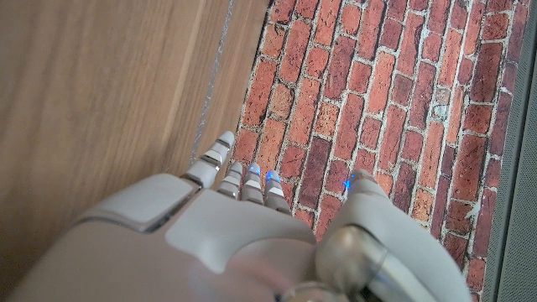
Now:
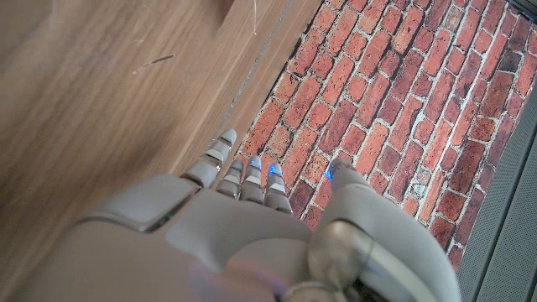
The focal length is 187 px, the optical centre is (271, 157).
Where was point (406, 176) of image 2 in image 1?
[424, 101]
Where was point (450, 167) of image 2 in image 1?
[467, 80]
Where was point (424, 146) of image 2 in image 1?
[436, 63]
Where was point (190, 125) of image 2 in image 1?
[176, 60]
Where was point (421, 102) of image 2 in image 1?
[422, 17]
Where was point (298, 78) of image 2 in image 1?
[283, 26]
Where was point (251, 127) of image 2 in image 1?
[246, 96]
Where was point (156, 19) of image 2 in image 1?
out of view
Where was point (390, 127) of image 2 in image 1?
[395, 53]
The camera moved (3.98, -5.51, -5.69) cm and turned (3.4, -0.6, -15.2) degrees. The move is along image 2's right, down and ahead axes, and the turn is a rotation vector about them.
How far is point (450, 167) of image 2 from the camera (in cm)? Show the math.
Match in image 1: (467, 80)
Lens distortion: small
With the camera's turn undone = (467, 80) rotated by (-3.4, 0.6, 15.2) degrees = (480, 145)
Parallax in x = 480 - 450 = 30 px
Pixels from centre = 480 - 271 = 209 px
Depth = (focal length × move right - pixels from centre × move ahead) / parallax = (187 × 3.98 - 209 × (-5.69)) / 30 = (744.26 - (-1189.21)) / 30 = 1933.47 / 30 = 64.4 cm
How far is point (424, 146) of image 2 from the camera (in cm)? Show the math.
Match in image 1: (436, 63)
Lens distortion: small, but non-square pixels can throw off triangulation
Depth by eye ≈ 64.2 cm
